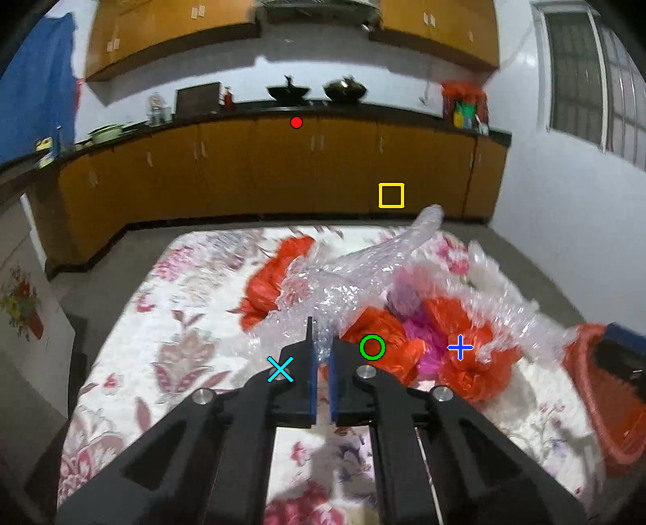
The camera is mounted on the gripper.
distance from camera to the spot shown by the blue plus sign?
16.2 cm.
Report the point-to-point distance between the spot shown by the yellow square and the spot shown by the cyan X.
171.6 cm.
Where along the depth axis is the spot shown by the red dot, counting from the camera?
132.2 cm.
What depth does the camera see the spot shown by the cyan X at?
8.0 cm.
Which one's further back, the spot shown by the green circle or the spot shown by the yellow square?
The spot shown by the yellow square.
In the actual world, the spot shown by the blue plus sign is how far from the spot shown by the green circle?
7.2 cm.
